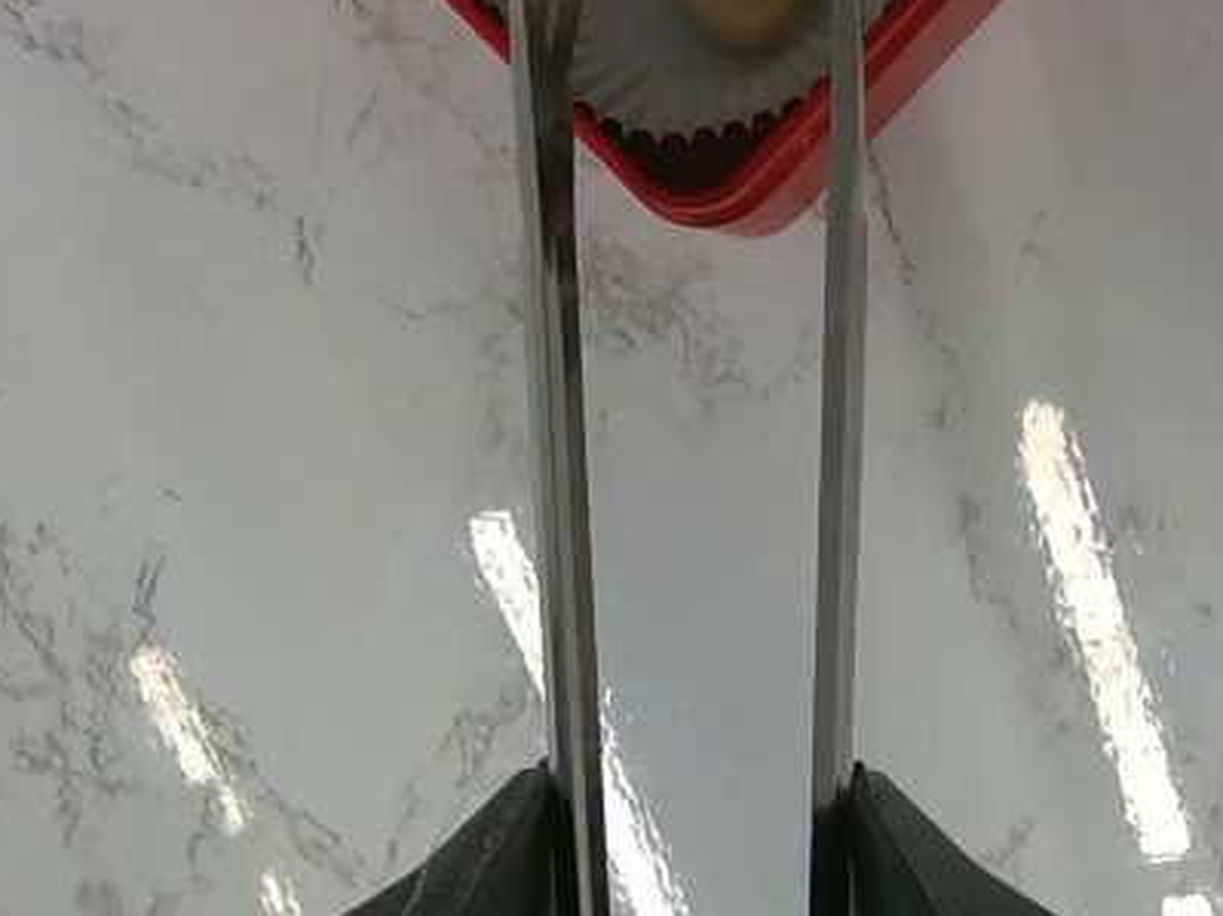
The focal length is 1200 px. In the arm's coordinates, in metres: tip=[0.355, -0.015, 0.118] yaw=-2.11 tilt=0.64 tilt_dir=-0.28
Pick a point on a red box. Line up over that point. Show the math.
Red box: at (743, 182)
Spot straight below the gripper: (796, 605)
Offset right in the picture ≈ -0.002 m
Offset up in the picture ≈ 0.077 m
Picture right, in the arm's axes = (cos(yaw), sin(yaw)) = (cos(-2.11), sin(-2.11)) = (-0.513, -0.858)
Picture up, in the arm's axes = (-sin(yaw), cos(yaw)) = (0.858, -0.513)
Move = offset right × picture right + offset up × picture up = -0.002 × (-0.513, -0.858) + 0.077 × (0.858, -0.513) = (0.067, -0.038) m
New position = tip + move = (0.355, -0.015) + (0.067, -0.038) = (0.422, -0.053) m
Length of the move = √(0.067² + (-0.038)²) = 0.077 m
Lined up before moving (within 0.02 m)? 0.077 ≥ 0.02, so no
